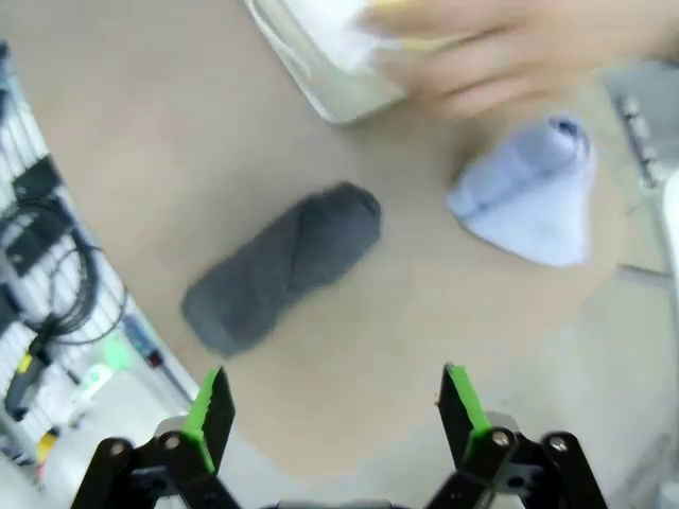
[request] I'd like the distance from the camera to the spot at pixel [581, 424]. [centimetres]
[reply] It's 164.1 cm away.
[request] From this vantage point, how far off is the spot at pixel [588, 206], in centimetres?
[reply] Roughly 44.2 cm.
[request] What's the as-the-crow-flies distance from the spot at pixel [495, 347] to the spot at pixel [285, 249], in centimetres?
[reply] Roughly 29.9 cm in a straight line.
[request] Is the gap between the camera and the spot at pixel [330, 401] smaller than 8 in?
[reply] Nope
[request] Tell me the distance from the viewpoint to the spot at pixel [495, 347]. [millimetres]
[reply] Its depth is about 454 mm.
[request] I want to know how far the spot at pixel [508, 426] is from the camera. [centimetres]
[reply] That's 9.5 cm.
